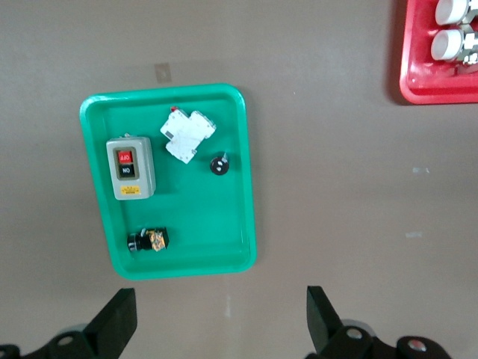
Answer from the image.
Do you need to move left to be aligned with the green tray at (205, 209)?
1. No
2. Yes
2.
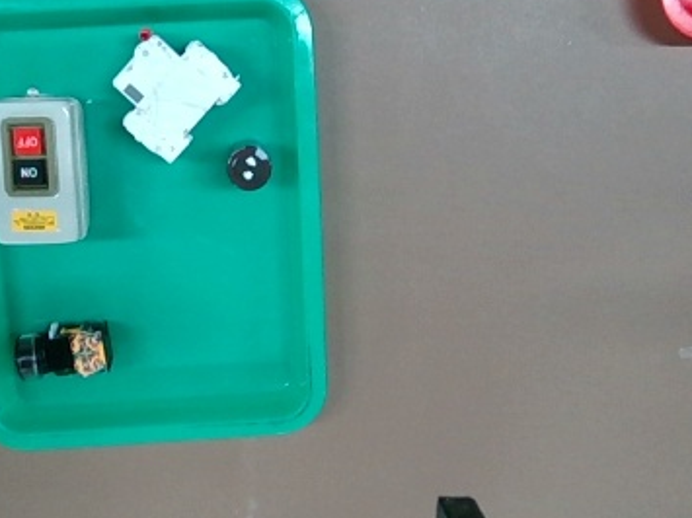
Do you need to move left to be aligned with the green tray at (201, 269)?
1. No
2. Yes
2.
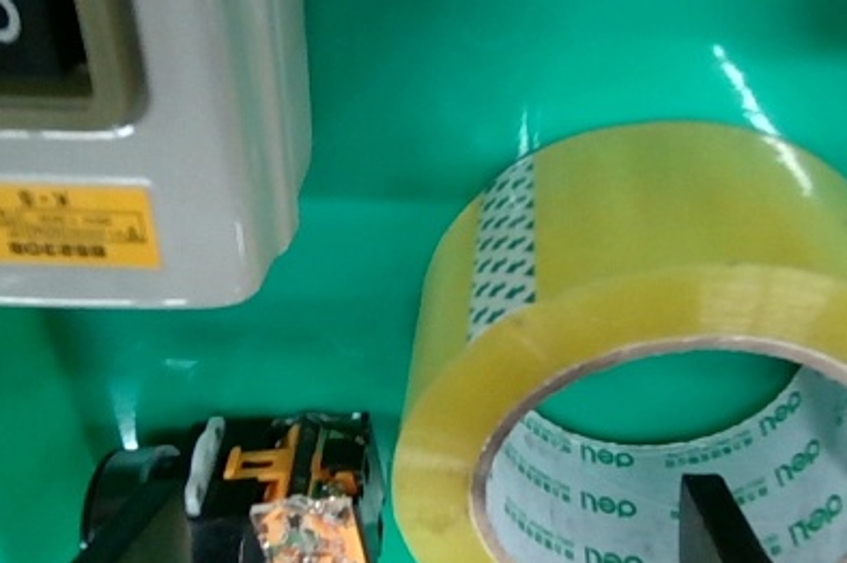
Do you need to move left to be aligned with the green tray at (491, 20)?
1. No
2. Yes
1.
